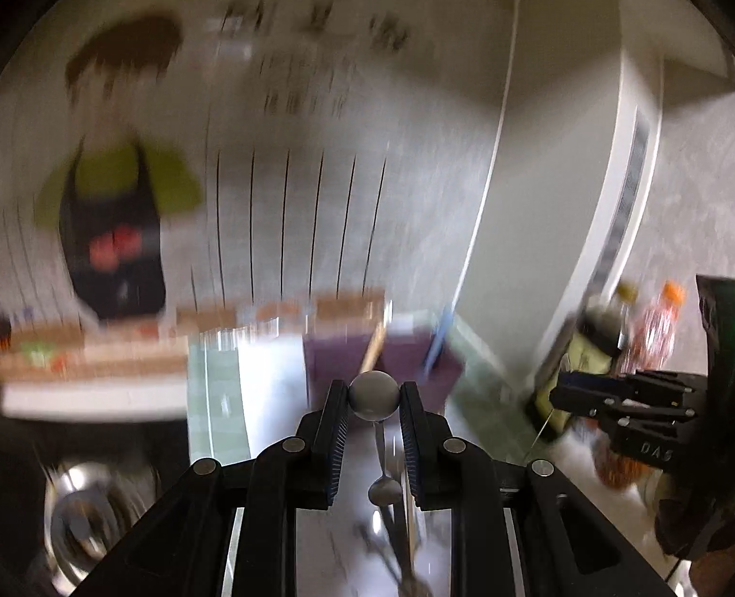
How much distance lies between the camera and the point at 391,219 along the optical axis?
39.6cm

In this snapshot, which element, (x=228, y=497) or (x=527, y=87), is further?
(x=527, y=87)

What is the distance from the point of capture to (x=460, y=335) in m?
0.479

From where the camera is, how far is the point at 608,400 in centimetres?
15.8

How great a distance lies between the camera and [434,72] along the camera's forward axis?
11.59 inches

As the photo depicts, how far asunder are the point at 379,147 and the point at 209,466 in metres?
0.362

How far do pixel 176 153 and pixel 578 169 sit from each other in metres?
0.466

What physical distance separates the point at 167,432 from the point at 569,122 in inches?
25.67

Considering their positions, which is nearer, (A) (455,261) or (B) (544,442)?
(B) (544,442)

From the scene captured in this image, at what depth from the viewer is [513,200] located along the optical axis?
0.379 meters

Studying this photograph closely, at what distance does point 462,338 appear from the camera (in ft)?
1.556

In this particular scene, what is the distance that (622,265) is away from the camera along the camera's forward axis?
0.357 metres

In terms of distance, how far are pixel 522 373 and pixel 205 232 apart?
471 millimetres

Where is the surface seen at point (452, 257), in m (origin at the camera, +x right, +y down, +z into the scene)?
(0.141, -0.069, 0.474)

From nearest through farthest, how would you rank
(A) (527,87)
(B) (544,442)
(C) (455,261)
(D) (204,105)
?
(D) (204,105)
(A) (527,87)
(B) (544,442)
(C) (455,261)

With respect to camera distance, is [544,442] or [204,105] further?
[544,442]

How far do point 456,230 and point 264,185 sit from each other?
29.6cm

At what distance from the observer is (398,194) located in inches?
14.96

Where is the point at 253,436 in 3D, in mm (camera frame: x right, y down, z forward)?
(-143, 170, 318)

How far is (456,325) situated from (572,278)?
9.26 inches

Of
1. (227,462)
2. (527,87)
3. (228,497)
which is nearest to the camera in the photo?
(228,497)

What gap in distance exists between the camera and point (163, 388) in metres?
0.347

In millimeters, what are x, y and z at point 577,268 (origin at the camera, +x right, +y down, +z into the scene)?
(258, -40, 295)
